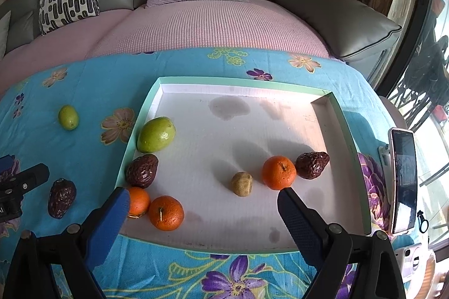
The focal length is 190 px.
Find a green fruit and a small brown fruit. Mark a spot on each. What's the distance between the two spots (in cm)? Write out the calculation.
Green fruit: at (157, 132), depth ≈ 21.9 cm
Small brown fruit: at (242, 182), depth ≈ 19.0 cm
Difference in the image plane ≈ 10.8 cm
Depth difference = 21.9 - 19.0 = 2.9 cm
Distance = sqrt(difference in the image plane^2 + depth difference^2) = sqrt(10.8^2 + 2.9^2) = 11.2 cm
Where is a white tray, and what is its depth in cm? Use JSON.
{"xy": [231, 124], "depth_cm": 26.2}
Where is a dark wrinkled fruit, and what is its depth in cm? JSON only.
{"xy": [61, 195], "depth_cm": 17.7}
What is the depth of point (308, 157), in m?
0.195
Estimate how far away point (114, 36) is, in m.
0.474
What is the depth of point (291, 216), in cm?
8.8
